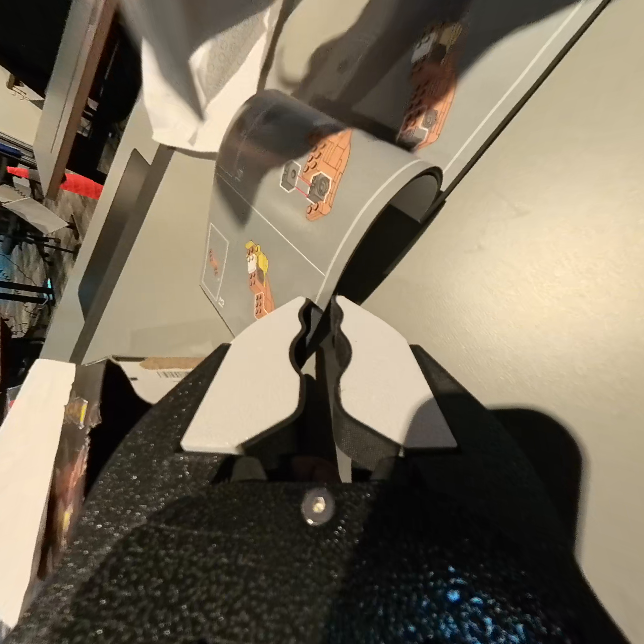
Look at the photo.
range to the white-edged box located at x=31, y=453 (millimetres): 176
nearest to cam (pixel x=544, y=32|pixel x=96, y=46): pixel x=544, y=32
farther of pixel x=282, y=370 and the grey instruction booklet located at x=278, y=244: grey instruction booklet located at x=278, y=244
